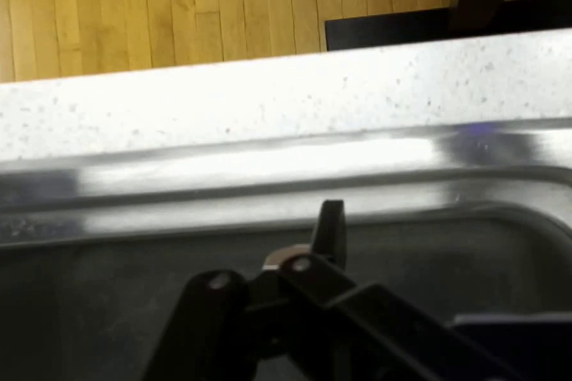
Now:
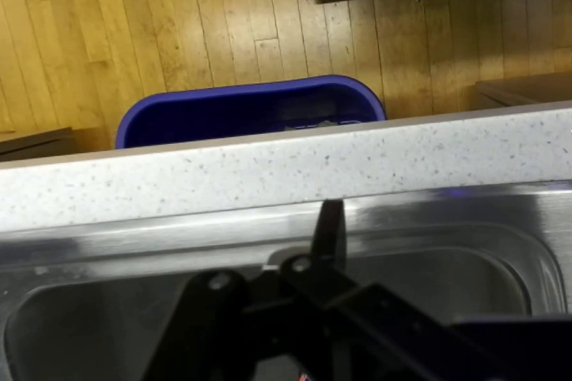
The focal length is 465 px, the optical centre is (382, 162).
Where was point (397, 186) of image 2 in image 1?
[433, 118]
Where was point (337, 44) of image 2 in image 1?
hidden
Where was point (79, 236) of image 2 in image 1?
[26, 172]
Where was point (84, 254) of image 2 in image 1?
[29, 199]
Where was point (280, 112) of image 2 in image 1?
hidden
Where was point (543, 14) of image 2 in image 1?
hidden
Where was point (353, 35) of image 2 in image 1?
hidden
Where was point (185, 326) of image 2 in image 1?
on the gripper
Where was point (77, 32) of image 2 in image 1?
hidden
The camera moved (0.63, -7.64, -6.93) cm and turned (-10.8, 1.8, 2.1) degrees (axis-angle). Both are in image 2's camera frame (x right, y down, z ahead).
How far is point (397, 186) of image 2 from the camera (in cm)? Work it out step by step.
Same point in image 1: (433, 118)
Lens distortion: small
With the camera's turn undone = (433, 118) rotated by (10.8, -1.8, -2.1) degrees = (416, 25)
Parallax in y = 25 − 186 = -161 px
Pixels from centre = 25 − 162 = -137 px
Depth = (focal length × move down − pixels from centre × move ahead) / parallax = (465 × (-7.64) − (-137) × (-6.93)) / (-161) = (-3552.6 − 949.41) / (-161) = -4502.01 / (-161) = 28.0 cm
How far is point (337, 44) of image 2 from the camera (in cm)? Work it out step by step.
Same point in image 1: hidden, so can't triangulate
Depth by eye ≈ 110.0 cm
